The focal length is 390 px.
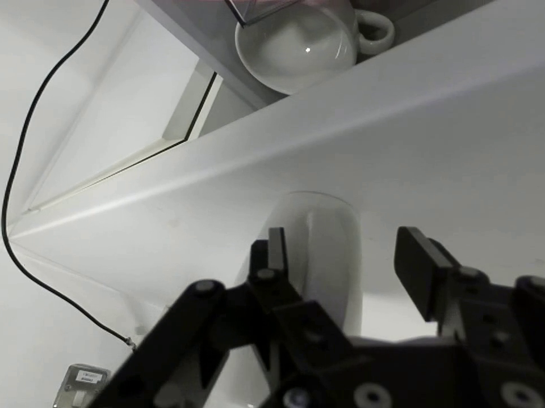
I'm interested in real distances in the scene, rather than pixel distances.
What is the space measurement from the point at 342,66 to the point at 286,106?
0.137 meters

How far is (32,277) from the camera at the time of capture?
2.278 ft

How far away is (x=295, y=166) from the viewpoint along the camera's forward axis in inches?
7.24

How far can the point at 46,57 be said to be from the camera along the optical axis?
0.794 meters

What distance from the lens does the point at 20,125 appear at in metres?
0.761

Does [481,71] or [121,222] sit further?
[121,222]

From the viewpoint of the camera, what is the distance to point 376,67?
15.3 centimetres

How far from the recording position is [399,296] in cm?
30.4

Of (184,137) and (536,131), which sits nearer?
(536,131)

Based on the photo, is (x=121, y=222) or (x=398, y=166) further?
(x=121, y=222)

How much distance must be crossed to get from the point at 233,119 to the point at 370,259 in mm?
180

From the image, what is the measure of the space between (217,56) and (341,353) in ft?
0.955

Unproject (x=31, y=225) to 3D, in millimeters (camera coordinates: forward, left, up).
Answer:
(545, 342, -31)

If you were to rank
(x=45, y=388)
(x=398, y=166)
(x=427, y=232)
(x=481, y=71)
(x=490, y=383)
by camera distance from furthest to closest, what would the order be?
1. (x=45, y=388)
2. (x=427, y=232)
3. (x=398, y=166)
4. (x=481, y=71)
5. (x=490, y=383)

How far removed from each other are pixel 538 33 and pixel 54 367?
92.8 centimetres

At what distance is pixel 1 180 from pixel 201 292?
80.2cm

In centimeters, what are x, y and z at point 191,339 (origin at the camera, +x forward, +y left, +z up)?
(9.7, 2.0, -3.4)

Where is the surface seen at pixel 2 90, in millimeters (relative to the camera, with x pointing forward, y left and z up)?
(745, 524, 221)

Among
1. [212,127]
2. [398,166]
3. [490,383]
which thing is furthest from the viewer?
[212,127]

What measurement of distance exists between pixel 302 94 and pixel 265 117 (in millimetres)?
24

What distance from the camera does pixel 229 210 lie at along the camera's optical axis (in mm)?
254

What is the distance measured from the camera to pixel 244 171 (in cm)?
20.2

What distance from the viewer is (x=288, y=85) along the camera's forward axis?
344 millimetres
